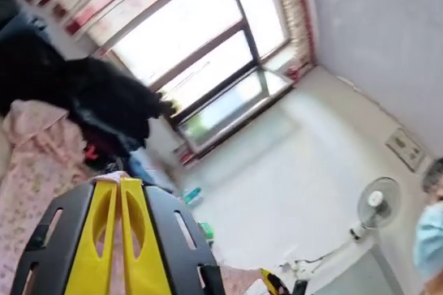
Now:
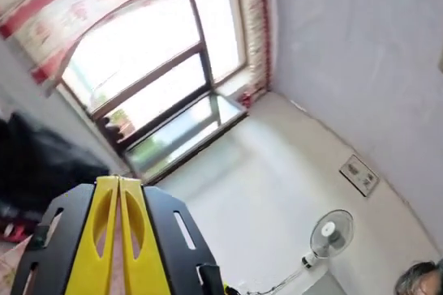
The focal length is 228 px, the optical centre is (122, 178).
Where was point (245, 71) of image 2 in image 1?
[290, 46]
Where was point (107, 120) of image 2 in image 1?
[161, 94]
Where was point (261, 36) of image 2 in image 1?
[299, 11]
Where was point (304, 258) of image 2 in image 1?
[352, 230]
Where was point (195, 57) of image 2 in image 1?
[240, 33]
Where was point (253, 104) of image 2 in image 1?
[301, 79]
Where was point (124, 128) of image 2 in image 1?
[177, 103]
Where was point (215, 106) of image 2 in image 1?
[263, 81]
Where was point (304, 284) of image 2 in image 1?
[352, 255]
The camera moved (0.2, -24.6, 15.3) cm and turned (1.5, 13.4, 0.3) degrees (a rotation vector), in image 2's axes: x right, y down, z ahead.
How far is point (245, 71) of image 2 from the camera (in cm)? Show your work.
Same point in image 1: (290, 46)
Lens distortion: too large to triangulate
Estimated depth: about 227.2 cm
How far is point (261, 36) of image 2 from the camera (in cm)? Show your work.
Same point in image 1: (299, 11)
Lens distortion: too large to triangulate
Estimated depth: about 175.1 cm
